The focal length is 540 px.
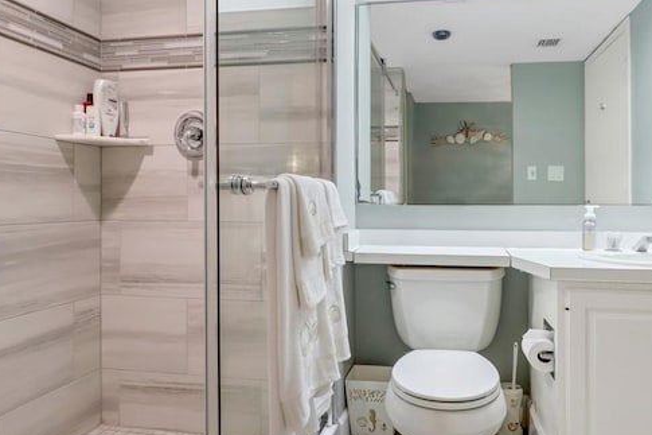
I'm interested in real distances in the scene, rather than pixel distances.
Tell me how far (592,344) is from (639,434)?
32cm

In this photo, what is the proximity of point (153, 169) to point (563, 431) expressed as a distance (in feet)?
6.30

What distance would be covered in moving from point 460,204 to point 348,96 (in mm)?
711

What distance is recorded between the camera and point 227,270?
3.89ft

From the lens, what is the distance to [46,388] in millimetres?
2092

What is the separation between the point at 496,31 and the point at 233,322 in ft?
6.45

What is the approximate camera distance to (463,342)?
2.26m

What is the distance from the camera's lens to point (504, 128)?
2.50m

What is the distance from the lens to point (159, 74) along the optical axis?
2.43 meters

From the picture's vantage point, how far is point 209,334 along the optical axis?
1.13 m

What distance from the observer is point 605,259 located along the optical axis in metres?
2.07

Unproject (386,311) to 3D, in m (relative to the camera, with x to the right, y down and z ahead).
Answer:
(0.29, 0.45, 2.62)

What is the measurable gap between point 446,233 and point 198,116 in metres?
1.26

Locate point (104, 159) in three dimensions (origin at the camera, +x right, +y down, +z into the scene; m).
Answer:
(-1.03, -0.27, 2.46)

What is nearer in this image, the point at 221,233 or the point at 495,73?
the point at 221,233

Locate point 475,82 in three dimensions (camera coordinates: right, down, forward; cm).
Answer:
(67, -61, 254)

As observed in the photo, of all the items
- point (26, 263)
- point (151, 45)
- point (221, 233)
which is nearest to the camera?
point (221, 233)

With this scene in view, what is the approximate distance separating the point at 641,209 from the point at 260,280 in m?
1.91

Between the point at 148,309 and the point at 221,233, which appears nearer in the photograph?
the point at 221,233

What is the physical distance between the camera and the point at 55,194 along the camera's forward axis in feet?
7.12

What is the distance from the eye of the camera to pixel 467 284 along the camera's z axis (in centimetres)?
223

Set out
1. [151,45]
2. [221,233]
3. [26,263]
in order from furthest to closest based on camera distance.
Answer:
[151,45] > [26,263] > [221,233]

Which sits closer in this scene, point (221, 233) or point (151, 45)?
point (221, 233)
